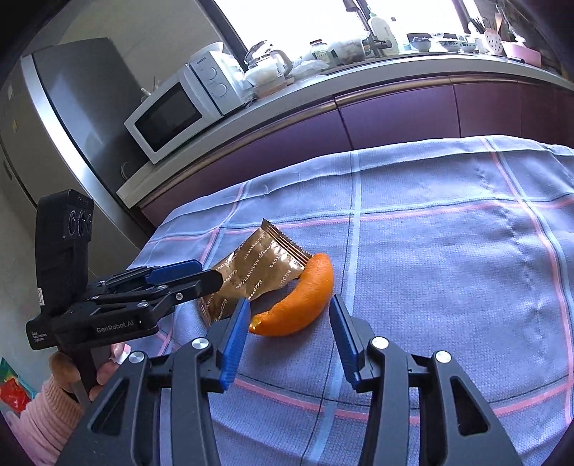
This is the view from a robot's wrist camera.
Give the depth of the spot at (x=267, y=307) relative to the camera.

164 millimeters.

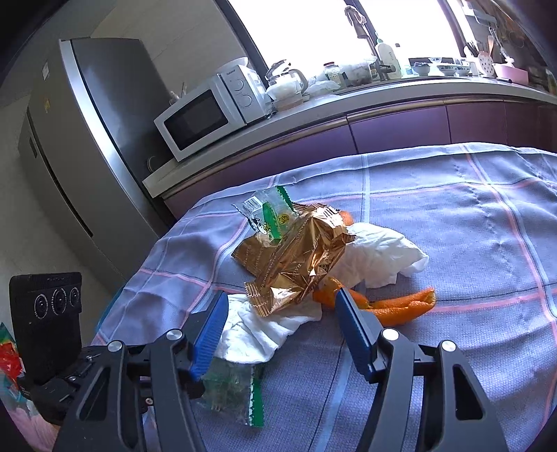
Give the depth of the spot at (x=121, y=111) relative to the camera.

601 millimeters.

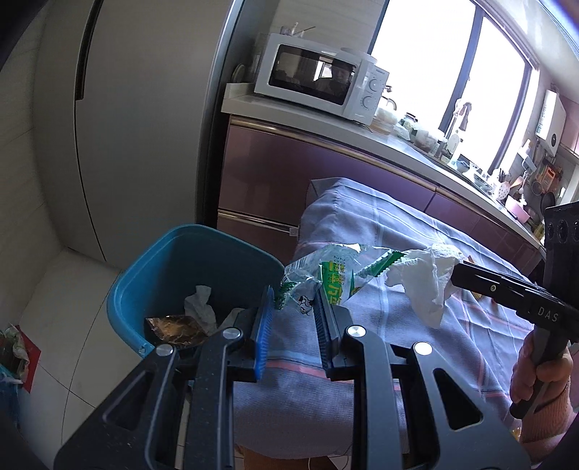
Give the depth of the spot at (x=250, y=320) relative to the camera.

93 millimeters.

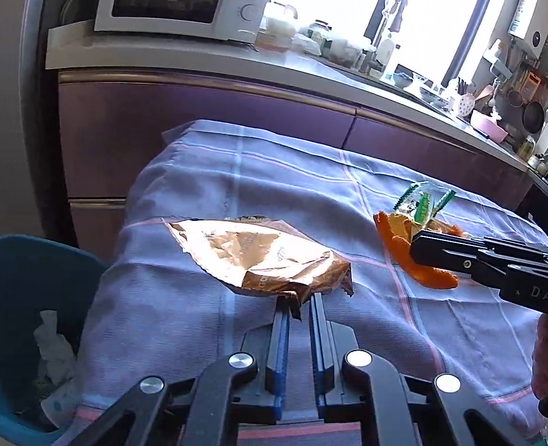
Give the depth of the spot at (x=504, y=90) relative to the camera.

1414 millimeters.

